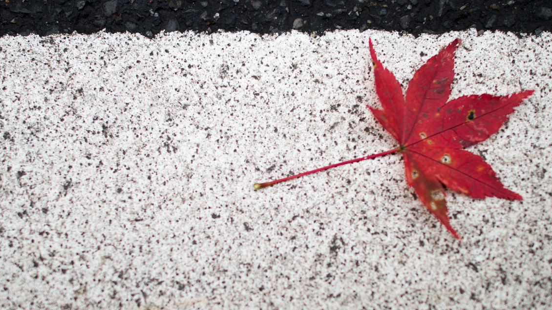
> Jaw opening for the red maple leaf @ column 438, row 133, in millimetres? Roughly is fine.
59 millimetres
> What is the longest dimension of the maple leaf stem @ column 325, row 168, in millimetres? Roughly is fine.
41 millimetres
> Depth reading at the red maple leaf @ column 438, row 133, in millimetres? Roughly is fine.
153 millimetres
